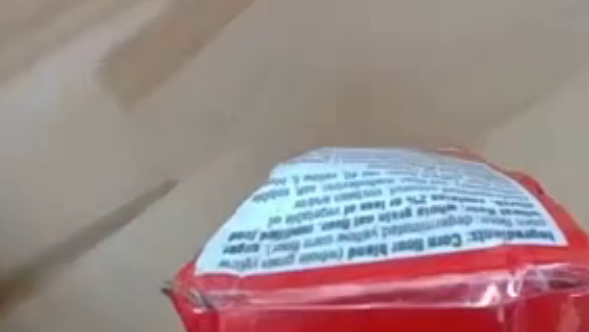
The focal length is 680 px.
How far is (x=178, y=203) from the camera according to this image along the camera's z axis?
21.2 cm

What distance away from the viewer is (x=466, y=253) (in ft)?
0.200

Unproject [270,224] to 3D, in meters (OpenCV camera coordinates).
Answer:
(-0.002, 0.006, 0.073)

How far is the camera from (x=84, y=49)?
0.208 meters

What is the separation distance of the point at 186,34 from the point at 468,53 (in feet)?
0.276

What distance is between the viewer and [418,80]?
204mm

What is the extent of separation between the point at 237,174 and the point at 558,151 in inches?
3.92

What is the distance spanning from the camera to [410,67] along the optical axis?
204mm

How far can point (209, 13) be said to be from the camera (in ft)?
0.673

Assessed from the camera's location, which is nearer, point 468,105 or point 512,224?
point 512,224

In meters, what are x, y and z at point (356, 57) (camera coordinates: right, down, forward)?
(0.019, -0.032, 0.205)

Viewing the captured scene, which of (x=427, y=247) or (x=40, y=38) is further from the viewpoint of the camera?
(x=40, y=38)

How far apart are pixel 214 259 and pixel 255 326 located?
0.037 feet

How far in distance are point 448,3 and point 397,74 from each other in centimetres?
2.5

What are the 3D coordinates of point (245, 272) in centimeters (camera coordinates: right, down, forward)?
(-0.5, 1.0, 6.5)

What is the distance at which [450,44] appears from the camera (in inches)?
7.98

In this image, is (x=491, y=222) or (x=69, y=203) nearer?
(x=491, y=222)

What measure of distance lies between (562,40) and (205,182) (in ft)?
0.382

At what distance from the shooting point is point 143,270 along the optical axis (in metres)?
0.215

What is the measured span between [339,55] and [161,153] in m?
0.062

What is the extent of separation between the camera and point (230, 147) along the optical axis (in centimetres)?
20.9
